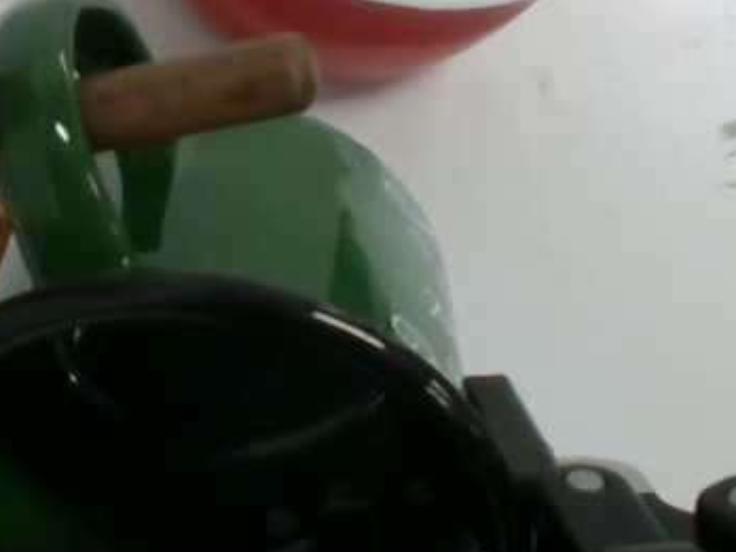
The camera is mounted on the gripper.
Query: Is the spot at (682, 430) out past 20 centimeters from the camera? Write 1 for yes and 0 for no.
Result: 1
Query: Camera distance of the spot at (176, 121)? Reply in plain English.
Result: Looking through the camera, the spot at (176, 121) is about 16.0 centimeters away.
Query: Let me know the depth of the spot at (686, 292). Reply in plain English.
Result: The camera is separated from the spot at (686, 292) by 37.5 centimeters.
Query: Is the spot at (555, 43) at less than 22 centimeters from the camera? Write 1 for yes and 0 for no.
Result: 0
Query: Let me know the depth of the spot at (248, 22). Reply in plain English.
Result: The camera sees the spot at (248, 22) at a depth of 33.4 centimeters.
